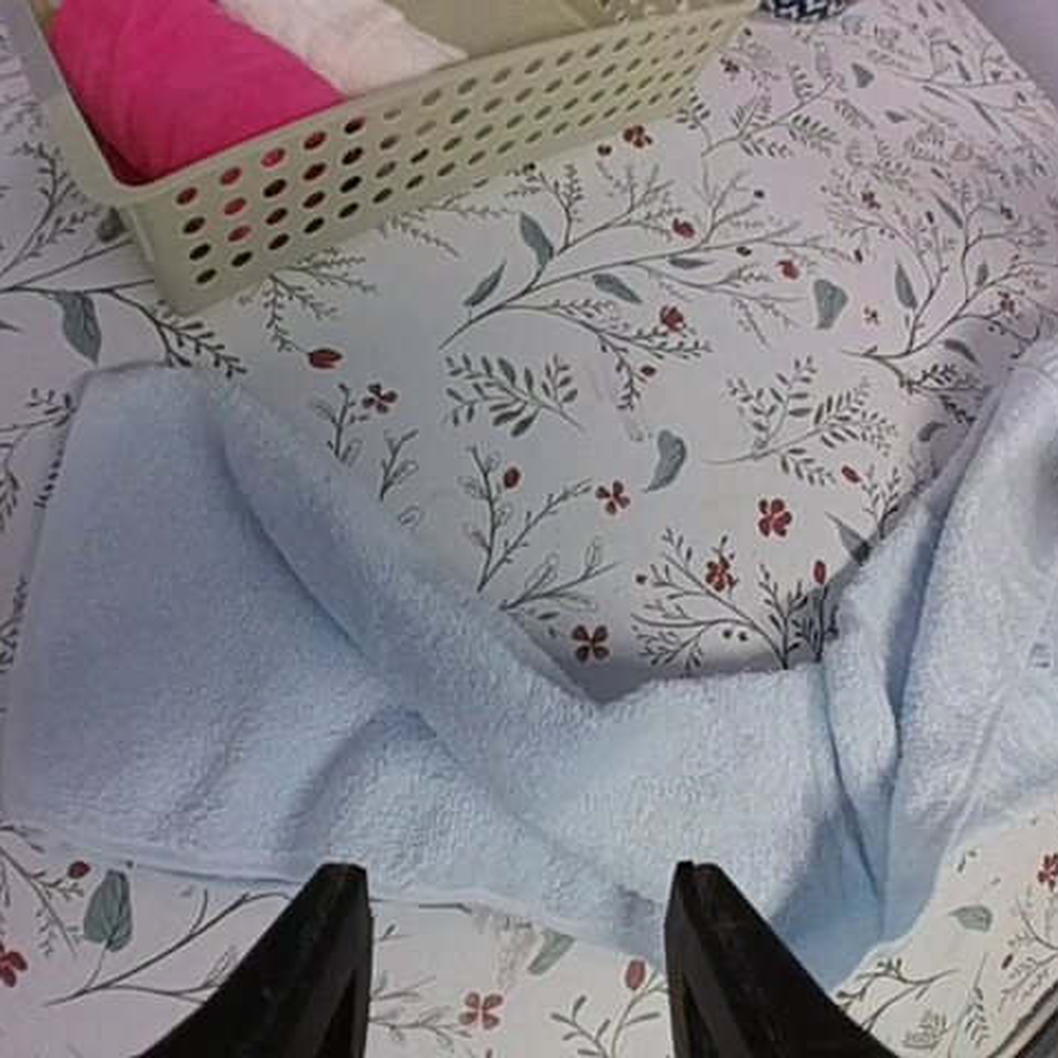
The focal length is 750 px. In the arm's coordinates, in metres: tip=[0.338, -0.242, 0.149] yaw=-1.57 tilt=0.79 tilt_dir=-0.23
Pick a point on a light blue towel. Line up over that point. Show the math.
Light blue towel: pixel (256, 693)
Spot straight below the gripper: (424, 822)
Offset right in the picture ≈ -0.053 m
Offset up in the picture ≈ 0.038 m
Picture right, in the arm's axes = (cos(yaw), sin(yaw)) = (cos(-1.57), sin(-1.57)) = (0.001, -1.000)
Picture up, in the arm's axes = (-sin(yaw), cos(yaw)) = (1.000, 0.001)
Move = offset right × picture right + offset up × picture up = -0.053 × (0.001, -1.000) + 0.038 × (1.000, 0.001) = (0.038, 0.053) m
Target = tip + move = (0.338, -0.242) + (0.038, 0.053) = (0.376, -0.189) m
Distance to move = √(0.038² + 0.053²) = 0.065 m
Lined up before the move (within 0.02 m)? 0.065 ≥ 0.02, so no
